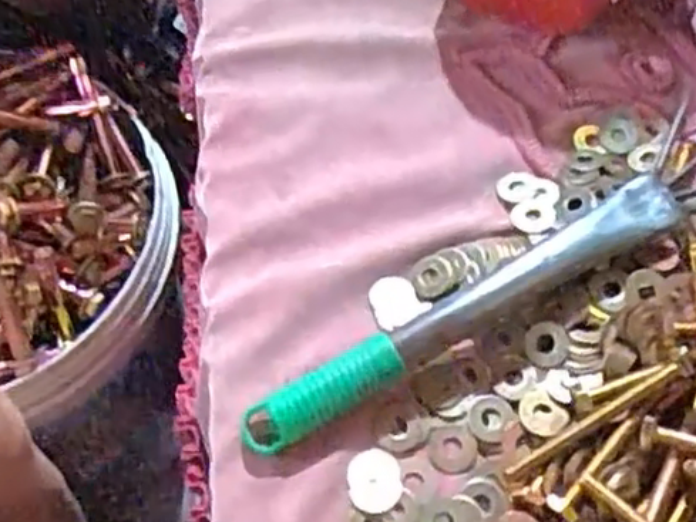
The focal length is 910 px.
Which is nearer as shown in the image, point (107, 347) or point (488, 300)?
point (488, 300)

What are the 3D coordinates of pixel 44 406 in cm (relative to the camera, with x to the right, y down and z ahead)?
(-20.2, 9.7, 62.2)

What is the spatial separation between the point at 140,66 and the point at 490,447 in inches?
25.49

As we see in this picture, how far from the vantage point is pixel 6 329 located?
0.610 meters

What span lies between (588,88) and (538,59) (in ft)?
0.127

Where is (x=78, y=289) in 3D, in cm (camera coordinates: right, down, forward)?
(-18.5, 1.9, 63.7)

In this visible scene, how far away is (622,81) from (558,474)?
27.9 cm

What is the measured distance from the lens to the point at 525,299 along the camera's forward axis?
487mm

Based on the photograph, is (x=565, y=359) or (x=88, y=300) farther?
(x=88, y=300)

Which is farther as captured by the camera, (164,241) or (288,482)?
(164,241)

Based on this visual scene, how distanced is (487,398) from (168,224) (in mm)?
306

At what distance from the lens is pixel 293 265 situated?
0.529 meters

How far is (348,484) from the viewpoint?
466mm

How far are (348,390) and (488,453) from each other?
81 mm

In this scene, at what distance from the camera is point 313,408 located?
0.468 m

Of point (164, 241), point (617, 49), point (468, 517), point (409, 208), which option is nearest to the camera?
point (468, 517)

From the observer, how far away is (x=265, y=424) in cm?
47.8

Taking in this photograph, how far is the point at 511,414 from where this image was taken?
0.480m

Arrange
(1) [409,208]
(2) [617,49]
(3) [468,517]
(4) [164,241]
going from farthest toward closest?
(4) [164,241]
(2) [617,49]
(1) [409,208]
(3) [468,517]

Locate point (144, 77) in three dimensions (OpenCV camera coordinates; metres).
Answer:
(-0.217, -0.197, 0.976)

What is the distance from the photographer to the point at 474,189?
55.8 cm

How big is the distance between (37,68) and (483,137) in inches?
13.94

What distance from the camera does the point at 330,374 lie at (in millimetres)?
469
